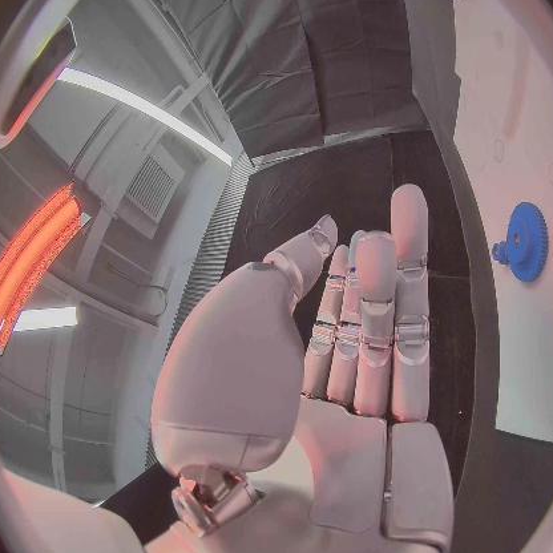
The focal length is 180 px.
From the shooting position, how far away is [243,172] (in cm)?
168.9

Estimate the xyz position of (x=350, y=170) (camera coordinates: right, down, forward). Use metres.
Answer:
(0.440, -0.528, 0.990)

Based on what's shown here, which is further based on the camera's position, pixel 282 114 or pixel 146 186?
pixel 146 186

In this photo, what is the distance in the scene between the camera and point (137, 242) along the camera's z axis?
157.5 centimetres

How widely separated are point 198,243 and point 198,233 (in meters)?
0.10

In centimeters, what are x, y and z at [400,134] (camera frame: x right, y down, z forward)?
(78.1, -76.0, 87.7)

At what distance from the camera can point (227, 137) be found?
225.7cm

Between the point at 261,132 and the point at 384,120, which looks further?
the point at 261,132

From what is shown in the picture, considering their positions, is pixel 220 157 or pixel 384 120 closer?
pixel 384 120

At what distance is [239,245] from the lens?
1294 millimetres

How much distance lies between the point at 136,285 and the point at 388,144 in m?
2.34

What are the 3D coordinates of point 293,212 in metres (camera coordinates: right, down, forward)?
(0.102, -0.327, 1.118)

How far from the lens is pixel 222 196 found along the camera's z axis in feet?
5.72

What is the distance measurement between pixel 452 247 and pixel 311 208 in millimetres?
779

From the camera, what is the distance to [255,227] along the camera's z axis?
126.2 cm

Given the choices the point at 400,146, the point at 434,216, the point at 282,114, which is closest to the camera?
the point at 434,216

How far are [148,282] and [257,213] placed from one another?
1.28 metres

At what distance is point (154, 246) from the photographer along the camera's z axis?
169.7 cm

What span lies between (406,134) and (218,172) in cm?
192.3

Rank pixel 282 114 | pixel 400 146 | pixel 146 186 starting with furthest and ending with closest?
pixel 146 186 > pixel 282 114 > pixel 400 146

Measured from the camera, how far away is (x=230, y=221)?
1477mm

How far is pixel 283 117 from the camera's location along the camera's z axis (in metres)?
1.11

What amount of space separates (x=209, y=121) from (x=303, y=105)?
6.441 feet
